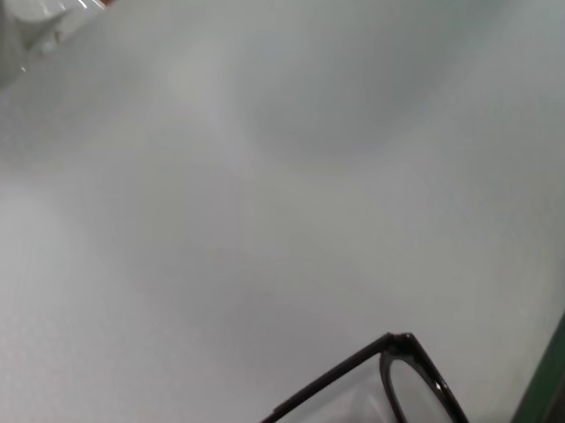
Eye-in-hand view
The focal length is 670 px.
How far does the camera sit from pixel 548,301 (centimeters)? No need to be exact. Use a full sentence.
Pixel 548,301 has a depth from the camera of 26 cm.
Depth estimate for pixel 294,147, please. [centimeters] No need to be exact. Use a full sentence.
The distance between the lens and pixel 294,147 is 25 cm.
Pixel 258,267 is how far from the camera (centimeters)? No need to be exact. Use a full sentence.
Pixel 258,267 has a depth from the camera of 24 cm.
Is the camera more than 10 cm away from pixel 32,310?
yes
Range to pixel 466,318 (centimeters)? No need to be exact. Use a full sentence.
Seen from the camera, pixel 466,318 lies at a depth of 25 cm.
